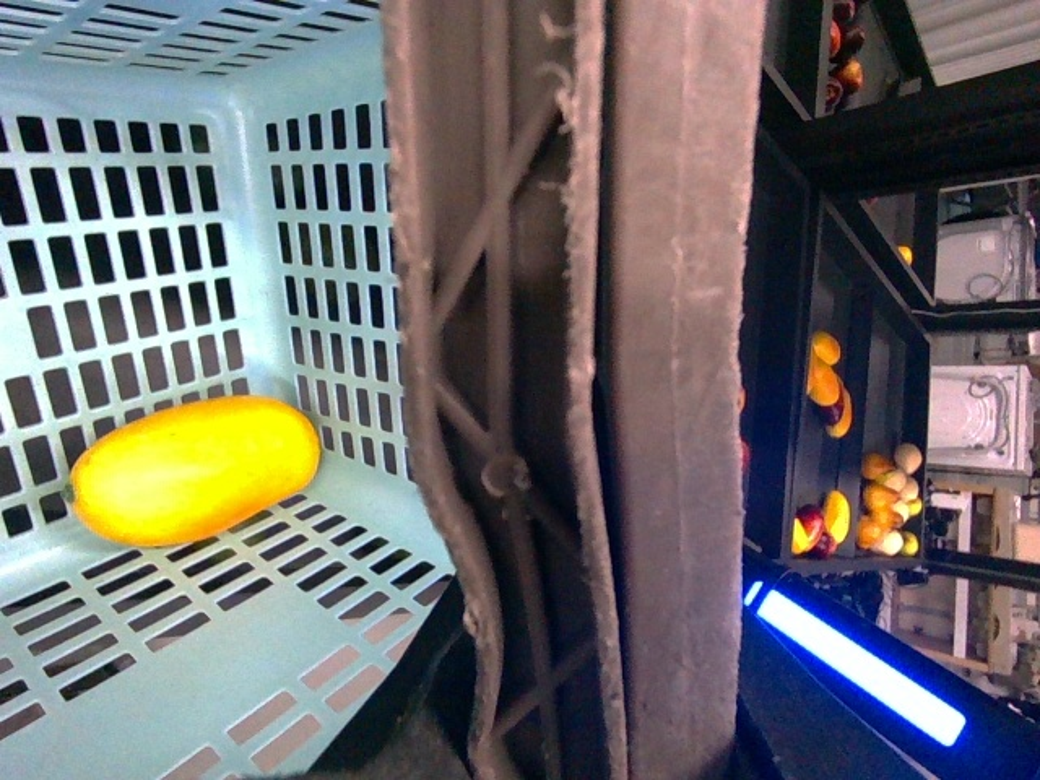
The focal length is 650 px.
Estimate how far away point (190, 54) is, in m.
0.24
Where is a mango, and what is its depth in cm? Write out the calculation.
Position in the image: (192, 468)
Edges: (179, 404), (212, 535)
Size in the image = sqrt((212 - 179)**2 + (535 - 404)**2) = 135 px
Actual size ~ 6.2 cm
Depth = focal length * actual size / size in the image = 650 * 6.2 / 135 = 29.9 cm
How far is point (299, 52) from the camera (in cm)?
25.1
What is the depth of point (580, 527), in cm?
7.1
